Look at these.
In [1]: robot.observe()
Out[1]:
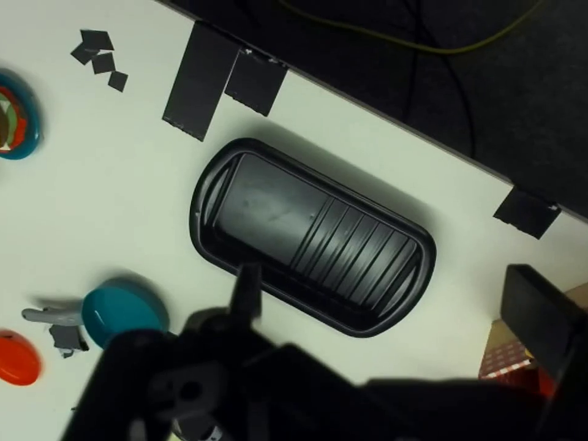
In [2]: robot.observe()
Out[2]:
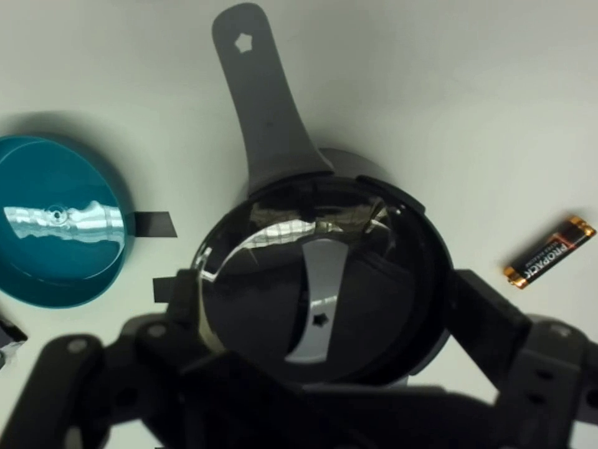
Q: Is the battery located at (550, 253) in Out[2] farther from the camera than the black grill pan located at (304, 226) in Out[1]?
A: No
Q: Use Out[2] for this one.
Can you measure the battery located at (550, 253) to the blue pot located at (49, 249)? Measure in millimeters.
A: 310 millimetres
